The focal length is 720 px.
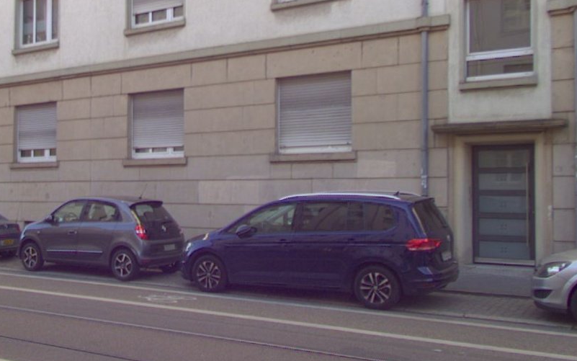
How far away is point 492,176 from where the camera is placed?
1466 centimetres

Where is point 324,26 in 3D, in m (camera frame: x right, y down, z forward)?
(0.69, -3.12, 15.53)

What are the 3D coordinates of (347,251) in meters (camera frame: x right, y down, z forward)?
(0.82, 1.00, 10.97)

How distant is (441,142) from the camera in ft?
47.6

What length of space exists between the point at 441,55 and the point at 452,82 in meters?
0.53

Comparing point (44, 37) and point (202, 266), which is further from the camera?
point (44, 37)

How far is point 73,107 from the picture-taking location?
1852 centimetres

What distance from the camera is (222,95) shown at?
16.6m

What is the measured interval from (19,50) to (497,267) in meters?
13.7

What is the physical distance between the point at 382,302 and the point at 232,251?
248 centimetres

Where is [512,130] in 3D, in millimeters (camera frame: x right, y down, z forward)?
(3871, -877, 14070)

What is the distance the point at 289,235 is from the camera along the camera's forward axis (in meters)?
11.4

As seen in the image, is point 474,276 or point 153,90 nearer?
point 474,276

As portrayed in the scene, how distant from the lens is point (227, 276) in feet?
38.7

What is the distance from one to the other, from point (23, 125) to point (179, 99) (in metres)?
5.47

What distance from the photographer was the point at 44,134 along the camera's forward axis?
19.2 meters

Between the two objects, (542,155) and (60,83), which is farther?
(60,83)

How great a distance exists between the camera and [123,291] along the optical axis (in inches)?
455

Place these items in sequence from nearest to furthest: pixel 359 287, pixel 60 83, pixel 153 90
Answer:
pixel 359 287 < pixel 153 90 < pixel 60 83

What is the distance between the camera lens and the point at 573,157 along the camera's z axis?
13.6 m

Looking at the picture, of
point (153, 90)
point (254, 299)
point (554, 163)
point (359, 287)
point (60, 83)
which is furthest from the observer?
point (60, 83)

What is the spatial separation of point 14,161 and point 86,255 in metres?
7.58

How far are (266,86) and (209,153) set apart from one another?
2.00m
